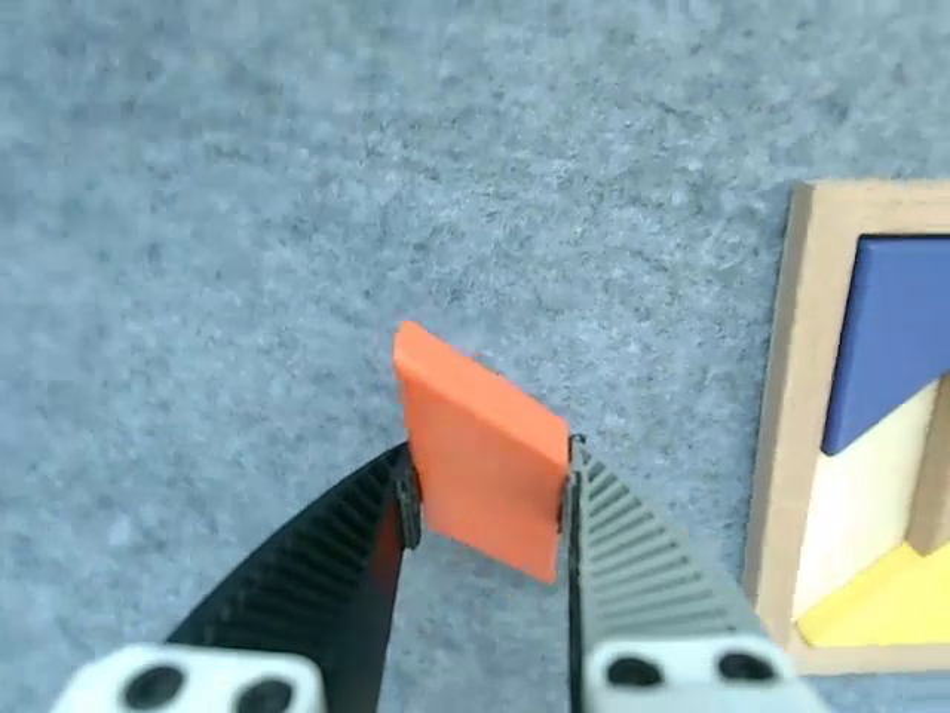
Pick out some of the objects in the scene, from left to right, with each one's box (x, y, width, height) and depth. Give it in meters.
- wooden puzzle tray: [744, 181, 206, 493], 0.164 m
- yellow puzzle piece: [797, 544, 153, 102], 0.159 m
- blue puzzle piece: [822, 236, 128, 219], 0.137 m

